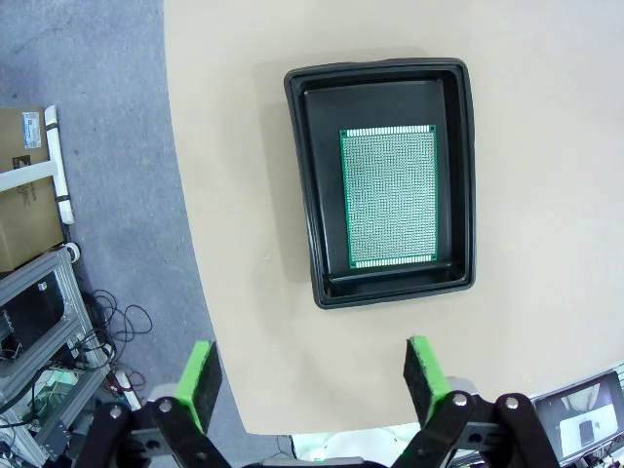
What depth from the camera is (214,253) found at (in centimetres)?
30.9

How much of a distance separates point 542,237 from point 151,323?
1.45 meters

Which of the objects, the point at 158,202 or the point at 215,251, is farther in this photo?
the point at 158,202

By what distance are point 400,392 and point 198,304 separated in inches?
43.59

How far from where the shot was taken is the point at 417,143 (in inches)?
10.75

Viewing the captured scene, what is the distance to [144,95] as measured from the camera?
106.4 cm

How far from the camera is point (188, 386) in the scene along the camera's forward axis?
0.12m

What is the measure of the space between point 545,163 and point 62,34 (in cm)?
159.5

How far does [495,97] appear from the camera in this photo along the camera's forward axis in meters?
0.26

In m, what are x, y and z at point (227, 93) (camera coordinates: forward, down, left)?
(0.265, -0.119, 0.071)

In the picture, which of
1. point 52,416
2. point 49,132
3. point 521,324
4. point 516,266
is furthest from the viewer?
point 49,132

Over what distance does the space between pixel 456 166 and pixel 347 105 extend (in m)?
0.10

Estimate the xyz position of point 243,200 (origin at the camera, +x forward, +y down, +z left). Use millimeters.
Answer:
(294, -32, 60)

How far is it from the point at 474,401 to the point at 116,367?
1774 millimetres

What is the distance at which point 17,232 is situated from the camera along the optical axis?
941 mm

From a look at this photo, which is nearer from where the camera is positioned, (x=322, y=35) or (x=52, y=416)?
(x=322, y=35)

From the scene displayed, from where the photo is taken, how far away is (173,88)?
0.863 feet

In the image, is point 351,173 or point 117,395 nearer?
point 351,173

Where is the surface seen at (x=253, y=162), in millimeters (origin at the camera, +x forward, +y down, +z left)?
(283, -63, 50)

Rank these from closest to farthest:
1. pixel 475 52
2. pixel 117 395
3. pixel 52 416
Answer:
pixel 475 52, pixel 52 416, pixel 117 395

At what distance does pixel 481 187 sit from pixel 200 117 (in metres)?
0.25

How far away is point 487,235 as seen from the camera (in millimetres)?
300

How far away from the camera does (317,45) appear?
25.2 centimetres
